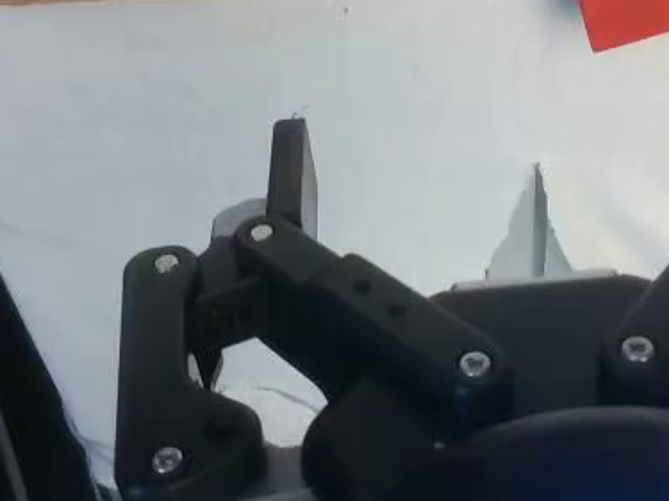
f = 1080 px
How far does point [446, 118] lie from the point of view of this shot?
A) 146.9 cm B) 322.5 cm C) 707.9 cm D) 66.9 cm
D
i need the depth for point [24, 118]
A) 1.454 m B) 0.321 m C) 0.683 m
C
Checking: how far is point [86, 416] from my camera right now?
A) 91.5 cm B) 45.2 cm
A
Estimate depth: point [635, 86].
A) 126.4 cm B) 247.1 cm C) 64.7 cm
C
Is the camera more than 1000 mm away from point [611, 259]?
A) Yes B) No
B
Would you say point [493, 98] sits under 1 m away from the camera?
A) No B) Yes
B
